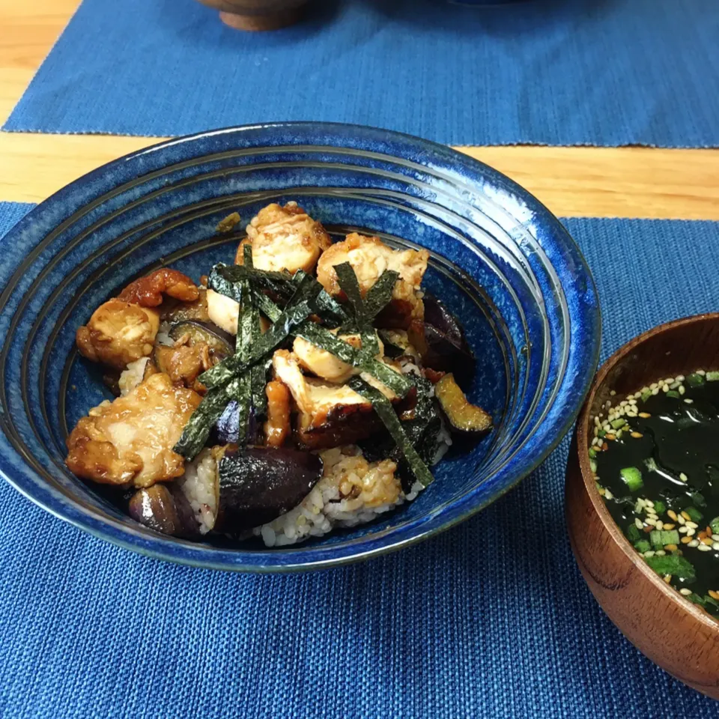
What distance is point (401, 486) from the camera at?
35.8 cm
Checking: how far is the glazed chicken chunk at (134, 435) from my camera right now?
35.1 cm
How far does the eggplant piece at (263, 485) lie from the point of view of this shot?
33.3 cm
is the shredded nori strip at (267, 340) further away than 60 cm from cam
no
